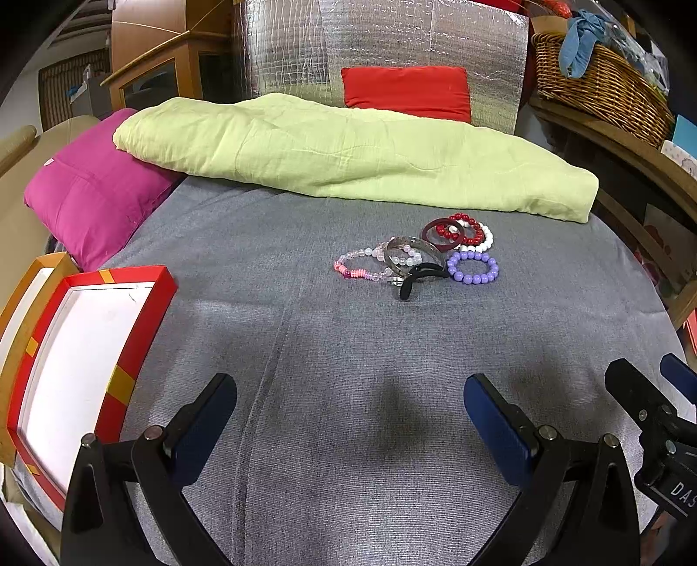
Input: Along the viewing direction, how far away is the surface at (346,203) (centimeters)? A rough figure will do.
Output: 36
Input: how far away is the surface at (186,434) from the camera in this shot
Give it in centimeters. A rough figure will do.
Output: 6
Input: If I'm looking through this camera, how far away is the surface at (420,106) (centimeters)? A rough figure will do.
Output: 63
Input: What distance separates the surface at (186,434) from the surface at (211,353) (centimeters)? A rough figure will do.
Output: 15
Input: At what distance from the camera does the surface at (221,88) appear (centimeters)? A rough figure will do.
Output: 63
